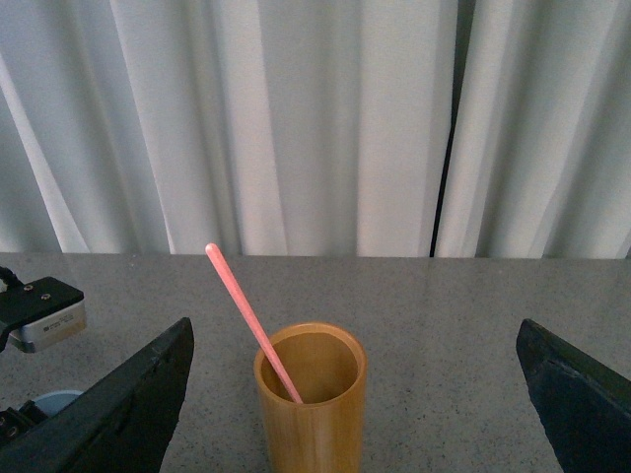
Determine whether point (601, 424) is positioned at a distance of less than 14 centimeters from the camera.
yes

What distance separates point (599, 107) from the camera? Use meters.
approx. 0.538 meters

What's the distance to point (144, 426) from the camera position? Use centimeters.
approx. 7.7 centimeters

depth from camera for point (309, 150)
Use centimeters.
approx. 56.2 centimeters

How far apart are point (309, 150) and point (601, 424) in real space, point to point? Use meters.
approx. 0.519 meters

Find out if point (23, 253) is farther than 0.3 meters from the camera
yes

